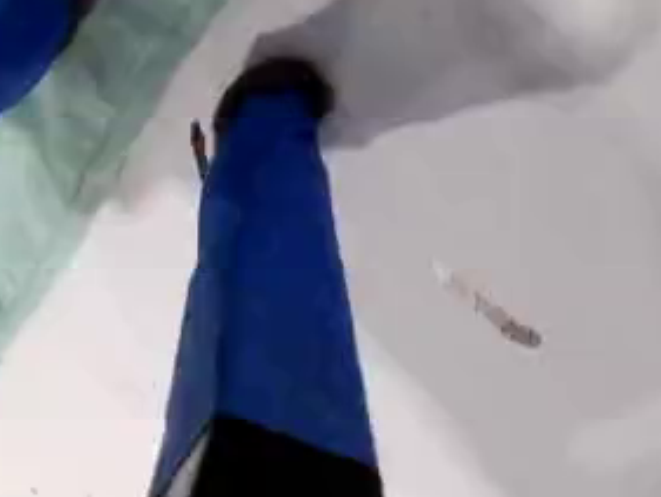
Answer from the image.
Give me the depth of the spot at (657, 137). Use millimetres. 125
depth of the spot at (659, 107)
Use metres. 0.122
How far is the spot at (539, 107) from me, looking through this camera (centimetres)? 12.9
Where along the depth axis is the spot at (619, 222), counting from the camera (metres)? 0.134
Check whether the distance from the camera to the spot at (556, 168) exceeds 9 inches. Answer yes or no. no
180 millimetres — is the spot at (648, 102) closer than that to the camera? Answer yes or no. yes
